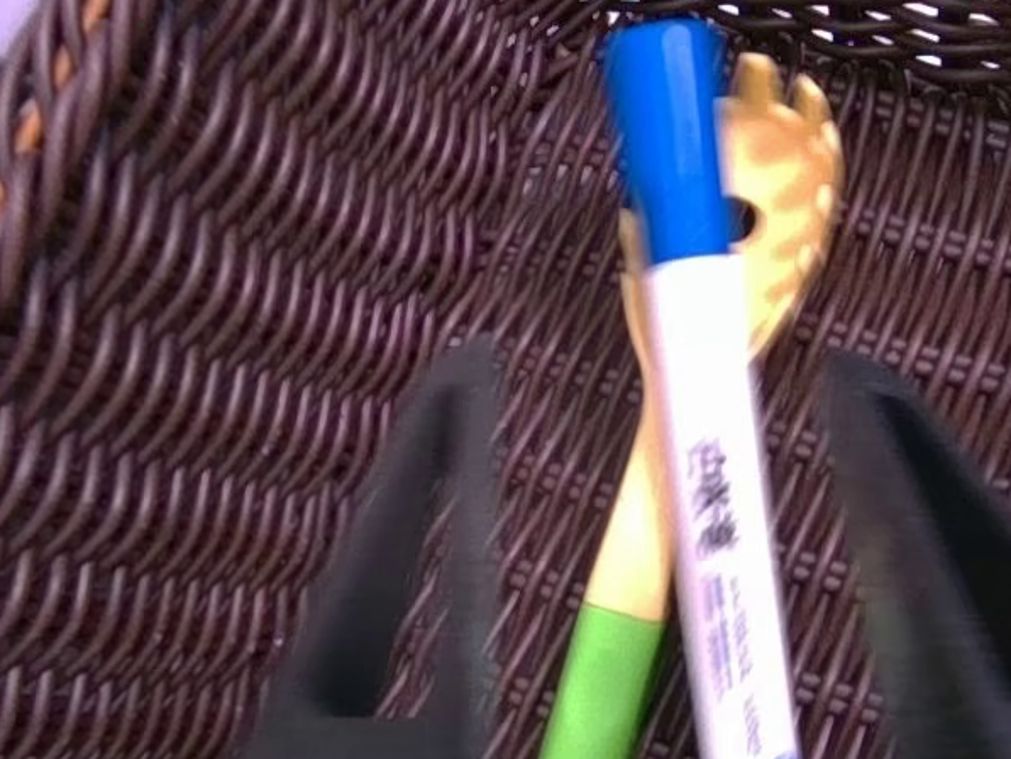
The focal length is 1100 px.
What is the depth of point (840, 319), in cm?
21.1
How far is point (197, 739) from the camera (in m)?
0.21
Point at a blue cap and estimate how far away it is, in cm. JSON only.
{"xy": [664, 53], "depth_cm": 17.2}
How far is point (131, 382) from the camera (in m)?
0.17
